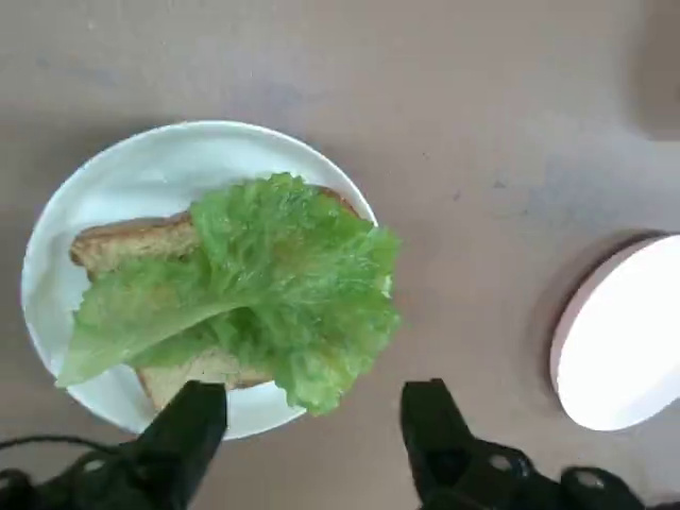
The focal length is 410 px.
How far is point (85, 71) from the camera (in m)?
0.186
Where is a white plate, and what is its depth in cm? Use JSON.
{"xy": [152, 174], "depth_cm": 20.2}
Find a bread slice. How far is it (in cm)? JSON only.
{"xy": [100, 249], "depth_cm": 19.0}
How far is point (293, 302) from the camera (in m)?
0.207
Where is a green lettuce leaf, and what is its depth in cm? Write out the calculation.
Location: (282, 284)
Edges: (111, 272), (391, 303)
Apparent size = sqrt((391 - 111)^2 + (303 - 272)^2) = 282 px
True size ≈ 14.1 cm
Depth = focal length * true size / apparent size = 410 * 14.1 / 282 = 20.5 cm
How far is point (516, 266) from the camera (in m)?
0.297
